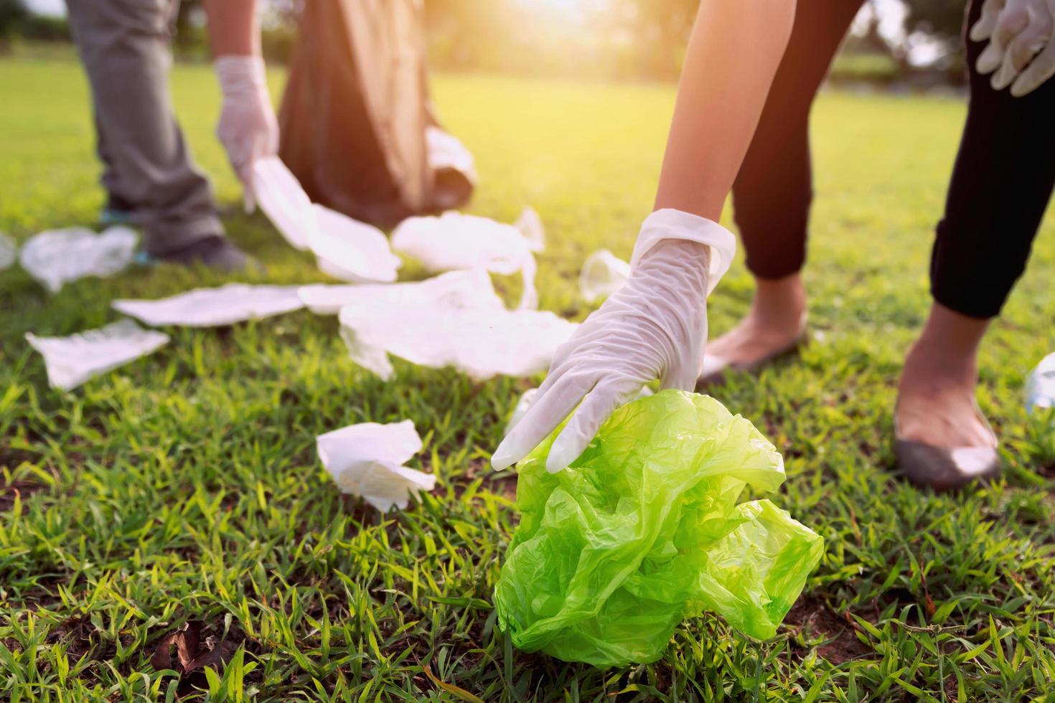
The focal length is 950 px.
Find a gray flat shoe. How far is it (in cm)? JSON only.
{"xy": [727, 366], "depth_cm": 106.6}
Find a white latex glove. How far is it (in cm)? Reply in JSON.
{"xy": [630, 338], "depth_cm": 68.2}
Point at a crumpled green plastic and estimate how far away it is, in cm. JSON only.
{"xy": [650, 536], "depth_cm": 60.4}
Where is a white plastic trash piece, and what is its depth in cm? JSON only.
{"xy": [453, 335], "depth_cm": 96.1}
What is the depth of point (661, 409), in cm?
65.6
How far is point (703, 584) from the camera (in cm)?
62.0
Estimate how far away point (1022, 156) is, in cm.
83.9
